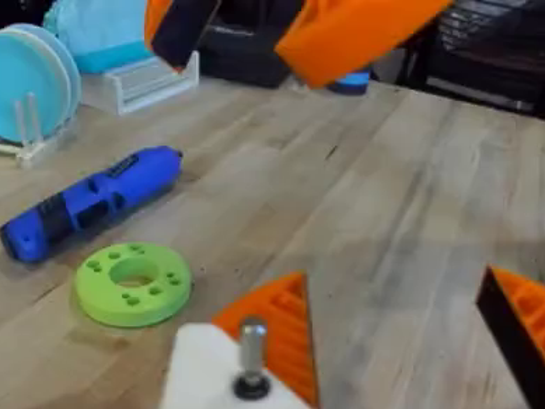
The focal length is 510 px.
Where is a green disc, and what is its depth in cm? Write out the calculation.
Location: (133, 278)
Edge pixels: (76, 285), (189, 285)
Apparent size = 189 − 76 = 113 px
Physical size ≈ 8.6 cm
Distance from the camera = focal length × physical size / apparent size = 510 × 8.6 / 113 = 38.8 cm
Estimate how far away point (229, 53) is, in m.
0.827
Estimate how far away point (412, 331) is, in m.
0.413
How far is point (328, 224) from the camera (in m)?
0.530
